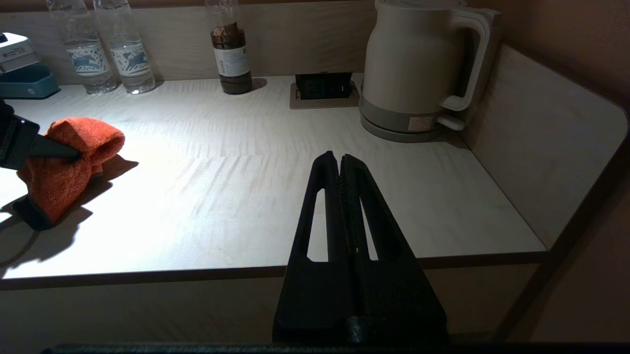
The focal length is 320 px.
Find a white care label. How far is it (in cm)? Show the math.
Location: (233, 64)
Endpoints: (216, 64), (247, 58)
Apparent span = √((247 − 216)² + (64 − 58)²) = 32 px
Actual span ≈ 6.1 cm
Distance from the camera = focal length × actual span / apparent span = 320 × 6.1 / 32 = 61.0 cm
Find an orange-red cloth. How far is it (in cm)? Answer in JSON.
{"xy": [55, 177], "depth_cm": 37.5}
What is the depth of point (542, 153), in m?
0.332
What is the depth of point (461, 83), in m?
0.462
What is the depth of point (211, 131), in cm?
53.9
